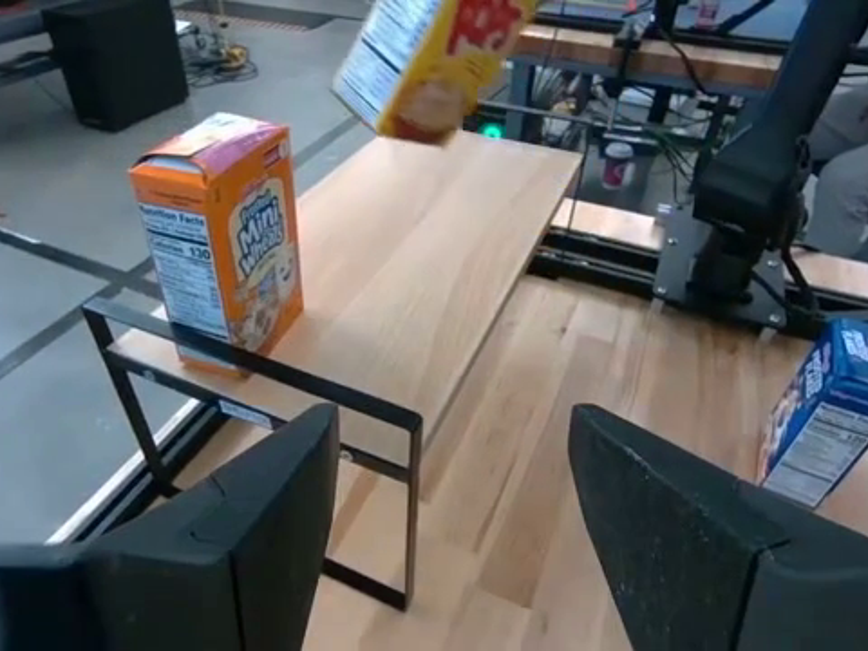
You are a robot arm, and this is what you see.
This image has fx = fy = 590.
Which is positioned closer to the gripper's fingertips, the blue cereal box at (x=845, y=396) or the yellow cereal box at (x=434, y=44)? yellow cereal box
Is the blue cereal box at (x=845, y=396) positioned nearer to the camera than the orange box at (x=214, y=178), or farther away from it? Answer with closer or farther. farther
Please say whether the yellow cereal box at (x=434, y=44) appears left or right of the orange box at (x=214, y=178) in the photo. right
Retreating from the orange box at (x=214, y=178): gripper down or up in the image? down
